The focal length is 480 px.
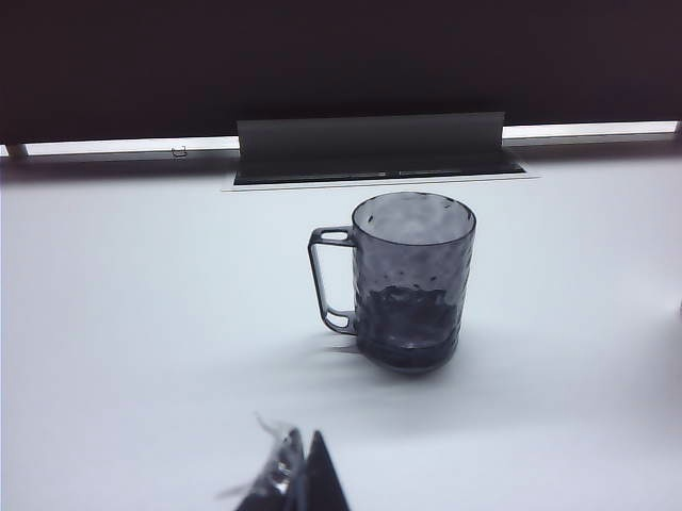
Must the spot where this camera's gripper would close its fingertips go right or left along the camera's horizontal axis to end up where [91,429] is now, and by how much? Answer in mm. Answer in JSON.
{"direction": "left", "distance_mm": 140}

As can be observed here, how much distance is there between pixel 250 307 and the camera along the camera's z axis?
381 millimetres

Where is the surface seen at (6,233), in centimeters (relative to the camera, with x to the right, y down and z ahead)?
(-34.6, -2.3, 48.9)

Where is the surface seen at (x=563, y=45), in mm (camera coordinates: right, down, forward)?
(283, -282, 647)

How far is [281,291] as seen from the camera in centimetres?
39.9

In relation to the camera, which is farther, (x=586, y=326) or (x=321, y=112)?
(x=321, y=112)

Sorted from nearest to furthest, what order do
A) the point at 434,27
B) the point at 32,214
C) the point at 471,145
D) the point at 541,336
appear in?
the point at 541,336 < the point at 32,214 < the point at 434,27 < the point at 471,145

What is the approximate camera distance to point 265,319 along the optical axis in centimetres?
36.7

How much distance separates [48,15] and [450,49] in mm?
493

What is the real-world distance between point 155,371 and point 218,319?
0.201 ft

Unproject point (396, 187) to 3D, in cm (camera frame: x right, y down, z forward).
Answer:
(5.6, -8.3, 58.2)

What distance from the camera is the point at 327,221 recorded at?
507 mm

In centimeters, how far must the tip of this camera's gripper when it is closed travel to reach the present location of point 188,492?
18.7

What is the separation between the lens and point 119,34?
59.2cm

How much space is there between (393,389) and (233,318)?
0.137 m

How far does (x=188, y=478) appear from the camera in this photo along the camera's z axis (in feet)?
0.832

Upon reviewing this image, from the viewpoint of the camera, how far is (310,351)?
336 millimetres

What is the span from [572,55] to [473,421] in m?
0.570

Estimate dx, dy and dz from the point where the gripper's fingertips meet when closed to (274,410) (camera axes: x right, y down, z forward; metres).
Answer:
(-0.036, 0.055, 0.197)

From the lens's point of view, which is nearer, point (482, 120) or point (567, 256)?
point (567, 256)

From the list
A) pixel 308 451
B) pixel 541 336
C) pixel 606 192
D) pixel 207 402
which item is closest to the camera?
pixel 308 451

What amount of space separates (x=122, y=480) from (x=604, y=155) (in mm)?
677

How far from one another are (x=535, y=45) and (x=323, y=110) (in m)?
0.293

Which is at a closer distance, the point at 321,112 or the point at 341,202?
the point at 341,202

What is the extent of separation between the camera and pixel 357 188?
579mm

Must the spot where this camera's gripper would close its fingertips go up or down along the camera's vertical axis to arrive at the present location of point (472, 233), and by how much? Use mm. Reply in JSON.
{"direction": "up", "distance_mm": 51}

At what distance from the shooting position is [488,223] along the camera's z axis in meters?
0.502
